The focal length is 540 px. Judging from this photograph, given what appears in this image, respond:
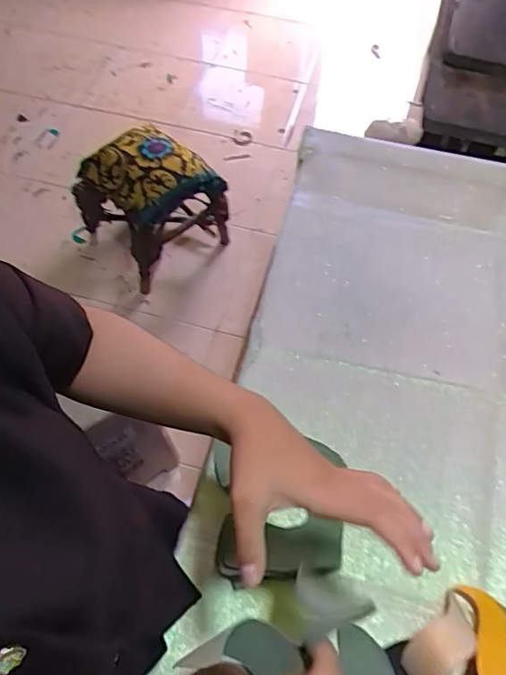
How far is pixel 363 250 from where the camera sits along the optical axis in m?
0.81

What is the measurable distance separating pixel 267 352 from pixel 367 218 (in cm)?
29.4

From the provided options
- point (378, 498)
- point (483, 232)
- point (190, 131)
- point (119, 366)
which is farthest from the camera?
point (190, 131)

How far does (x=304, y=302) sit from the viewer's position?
75.3cm

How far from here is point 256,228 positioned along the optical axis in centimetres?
183.5

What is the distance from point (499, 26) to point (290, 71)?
1.76 metres

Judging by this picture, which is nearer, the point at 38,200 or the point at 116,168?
the point at 116,168

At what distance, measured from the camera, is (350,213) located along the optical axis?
84.4 cm

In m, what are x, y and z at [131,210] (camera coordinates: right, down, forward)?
(-0.317, -0.332, 1.414)

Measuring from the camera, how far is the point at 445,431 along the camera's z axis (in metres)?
0.66

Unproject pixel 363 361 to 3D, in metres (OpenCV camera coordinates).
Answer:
(0.143, 0.031, 0.698)

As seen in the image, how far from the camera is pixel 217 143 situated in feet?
6.75

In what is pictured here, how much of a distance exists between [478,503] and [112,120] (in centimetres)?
194.0

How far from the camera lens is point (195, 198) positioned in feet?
5.13

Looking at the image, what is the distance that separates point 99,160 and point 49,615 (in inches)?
54.69

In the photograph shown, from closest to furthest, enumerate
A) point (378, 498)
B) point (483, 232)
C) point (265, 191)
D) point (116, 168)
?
point (378, 498) → point (483, 232) → point (116, 168) → point (265, 191)

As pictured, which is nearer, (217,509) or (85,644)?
(85,644)

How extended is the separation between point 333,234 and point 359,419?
302 millimetres

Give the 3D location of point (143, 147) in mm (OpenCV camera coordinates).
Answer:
(-299, -518, 1473)

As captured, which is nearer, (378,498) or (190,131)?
(378,498)

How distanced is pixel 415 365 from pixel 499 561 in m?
0.24

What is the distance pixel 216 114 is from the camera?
2.25 metres

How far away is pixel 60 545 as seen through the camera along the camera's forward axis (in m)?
0.27
